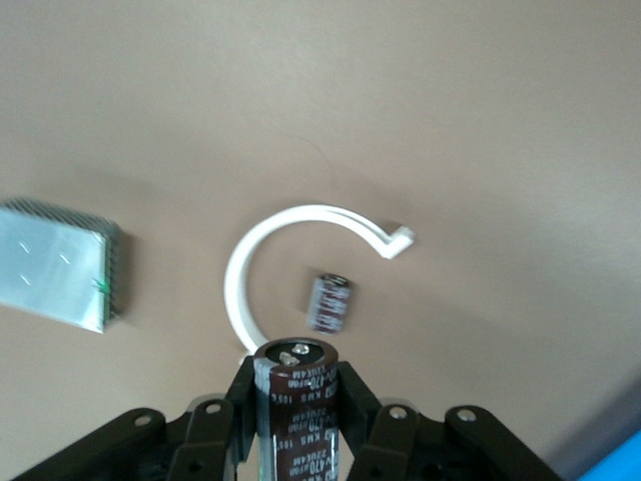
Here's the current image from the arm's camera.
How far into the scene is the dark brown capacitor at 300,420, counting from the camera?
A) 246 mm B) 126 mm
B

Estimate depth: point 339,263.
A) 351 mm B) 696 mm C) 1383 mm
A

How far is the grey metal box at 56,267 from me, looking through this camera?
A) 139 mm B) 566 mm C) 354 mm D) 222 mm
C

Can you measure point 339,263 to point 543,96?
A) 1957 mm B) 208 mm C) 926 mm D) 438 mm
B

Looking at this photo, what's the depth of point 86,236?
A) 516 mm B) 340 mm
B

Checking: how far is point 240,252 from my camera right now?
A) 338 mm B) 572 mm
A

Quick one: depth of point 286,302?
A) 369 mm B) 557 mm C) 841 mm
A

